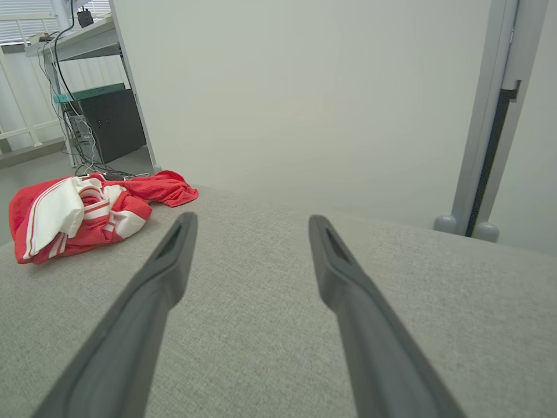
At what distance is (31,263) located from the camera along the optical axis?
337mm

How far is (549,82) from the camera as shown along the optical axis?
43.8 centimetres

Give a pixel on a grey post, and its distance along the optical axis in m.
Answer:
(489, 116), 0.499 m

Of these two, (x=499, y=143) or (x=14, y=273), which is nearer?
(x=14, y=273)

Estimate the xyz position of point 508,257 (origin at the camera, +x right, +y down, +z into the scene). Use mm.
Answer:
(239, 51, 309)

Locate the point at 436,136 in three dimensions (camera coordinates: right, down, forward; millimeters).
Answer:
(293, -135, 549)

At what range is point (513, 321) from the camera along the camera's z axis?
226 millimetres

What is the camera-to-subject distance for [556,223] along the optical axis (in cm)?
50.8

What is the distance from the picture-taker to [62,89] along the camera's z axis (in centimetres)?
153.9

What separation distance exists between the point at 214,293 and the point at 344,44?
0.530 metres

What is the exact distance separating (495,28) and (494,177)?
0.797 feet

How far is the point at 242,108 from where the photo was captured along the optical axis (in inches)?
29.34

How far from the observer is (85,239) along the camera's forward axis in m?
0.332

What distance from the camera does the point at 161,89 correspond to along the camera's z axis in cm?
87.7

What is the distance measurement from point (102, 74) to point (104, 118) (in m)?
0.763

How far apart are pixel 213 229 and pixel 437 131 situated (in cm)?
44.9

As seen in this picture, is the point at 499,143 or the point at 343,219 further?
the point at 499,143

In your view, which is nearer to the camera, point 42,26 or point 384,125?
point 384,125
